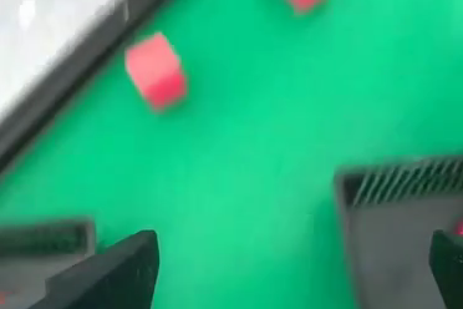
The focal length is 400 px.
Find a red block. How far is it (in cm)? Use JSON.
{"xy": [152, 62], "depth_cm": 27.6}
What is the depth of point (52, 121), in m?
0.296
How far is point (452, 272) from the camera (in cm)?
9.6
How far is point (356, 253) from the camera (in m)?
0.270
